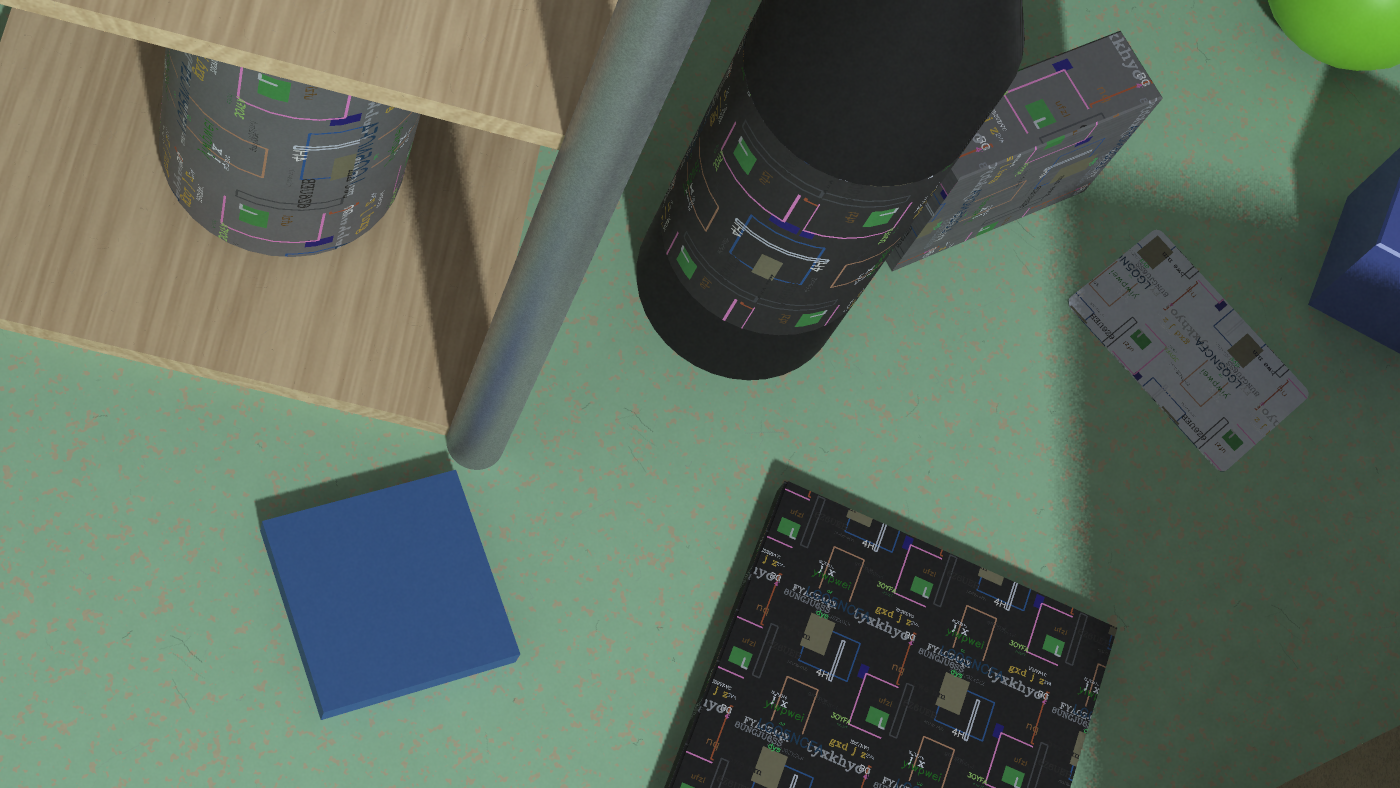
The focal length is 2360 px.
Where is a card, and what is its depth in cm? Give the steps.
Location: (1188, 349)
Endpoints: (1112, 264), (1266, 434)
Apparent size = √((1266 − 1112)² + (434 − 264)²) = 229 px
Physical size ≈ 8.5 cm
Depth = focal length × physical size / apparent size = 2360 × 8.5 / 229 = 87.6 cm
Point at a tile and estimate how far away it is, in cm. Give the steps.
Location: (388, 593)
Endpoints: (289, 621), (487, 561)
Apparent size = √((487 − 289)² + (621 − 561)²) = 207 px
Physical size ≈ 6.8 cm
Depth = focal length × physical size / apparent size = 2360 × 6.8 / 207 = 77.5 cm
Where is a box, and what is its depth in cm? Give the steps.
Location: (1036, 145)
Endpoints: (955, 244), (1126, 41)
Apparent size = √((1126 − 955)² + (244 − 41)²) = 265 px
Physical size ≈ 9.7 cm
Depth = focal length × physical size / apparent size = 2360 × 9.7 / 265 = 86.4 cm
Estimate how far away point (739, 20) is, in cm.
89.6
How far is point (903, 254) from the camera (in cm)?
85.6
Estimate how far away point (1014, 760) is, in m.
0.794
